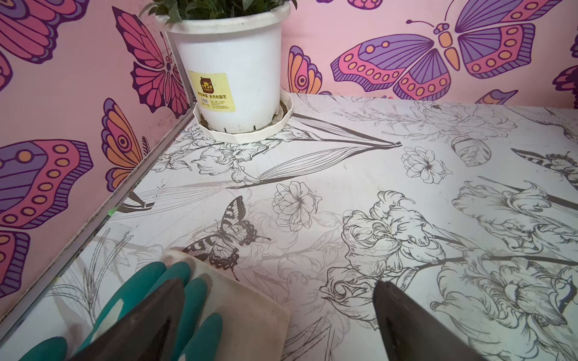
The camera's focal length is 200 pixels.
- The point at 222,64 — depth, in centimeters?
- 23.4 centimeters
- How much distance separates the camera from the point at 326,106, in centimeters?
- 36.7 centimeters
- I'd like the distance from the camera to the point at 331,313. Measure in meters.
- 0.159 meters
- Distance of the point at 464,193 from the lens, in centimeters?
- 23.0 centimeters
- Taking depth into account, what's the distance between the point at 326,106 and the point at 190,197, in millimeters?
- 270 millimeters
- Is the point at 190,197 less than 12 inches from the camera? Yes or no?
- yes
